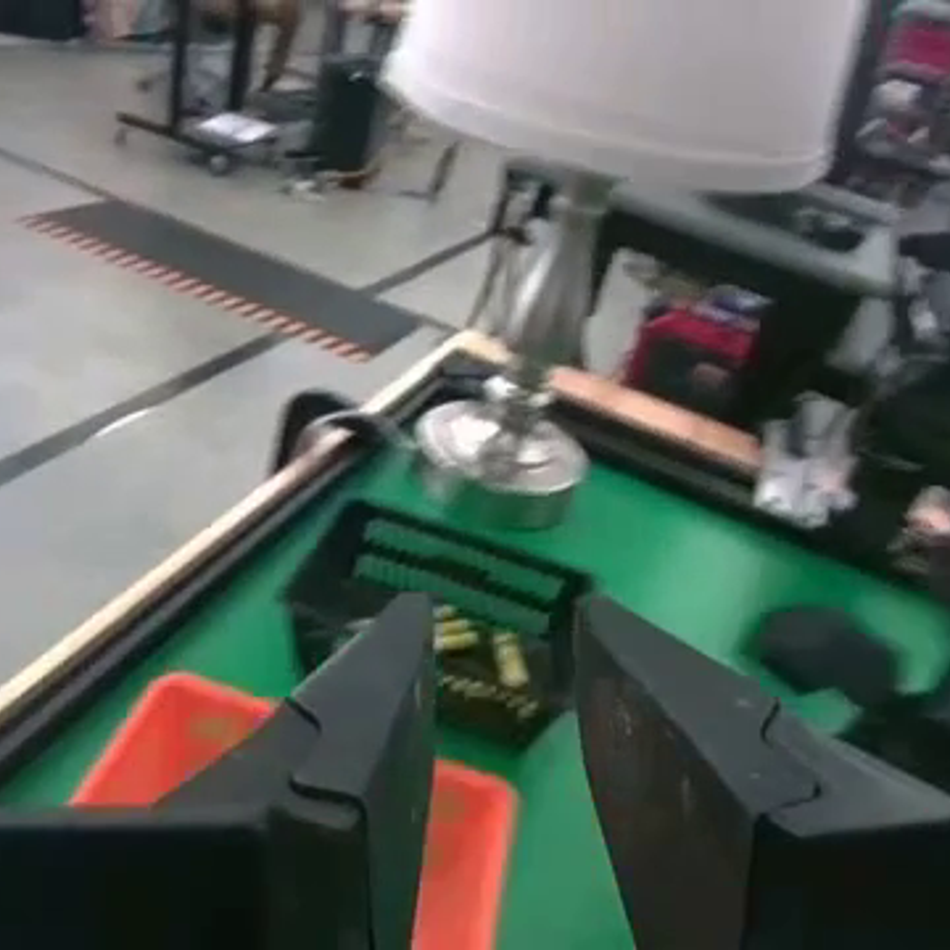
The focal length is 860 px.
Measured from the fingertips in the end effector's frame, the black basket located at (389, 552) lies 3.5cm to the left, 15.6cm down and 36.5cm forward.
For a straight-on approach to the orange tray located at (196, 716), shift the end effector 10.8cm to the left and 15.6cm down.
